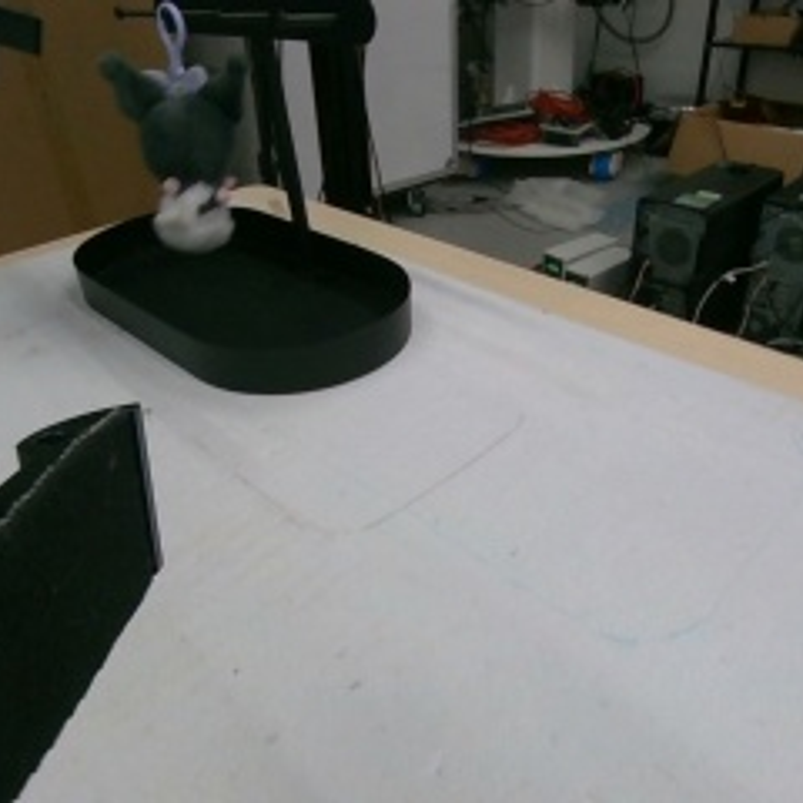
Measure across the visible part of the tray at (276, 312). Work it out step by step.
Actual span ~ 22.4 cm
Opposite edges: (88, 302), (406, 302)
Span in pixels = 406 - 88 = 318 px
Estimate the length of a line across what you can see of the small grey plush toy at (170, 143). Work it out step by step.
Actual span ~ 10.9 cm
Opposite edges: (167, 245), (172, 81)
Span in pixels = sqrt((172 - 167)**2 + (245 - 81)**2) = 164 px
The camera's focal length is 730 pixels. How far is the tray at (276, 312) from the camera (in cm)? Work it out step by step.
Depth = focal length * actual span / span in pixels = 730 * 22.4 / 318 = 51.4 cm
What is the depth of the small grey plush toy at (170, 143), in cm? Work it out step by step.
Depth = focal length * actual span / span in pixels = 730 * 10.9 / 164 = 48.5 cm
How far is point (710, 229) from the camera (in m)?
1.52
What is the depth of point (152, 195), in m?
2.06
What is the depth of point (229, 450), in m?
0.38
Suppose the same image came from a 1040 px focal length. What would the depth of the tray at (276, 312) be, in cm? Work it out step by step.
Depth = focal length * actual span / span in pixels = 1040 * 22.4 / 318 = 73.3 cm
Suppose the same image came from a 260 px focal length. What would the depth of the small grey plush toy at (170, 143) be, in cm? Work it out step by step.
Depth = focal length * actual span / span in pixels = 260 * 10.9 / 164 = 17.3 cm
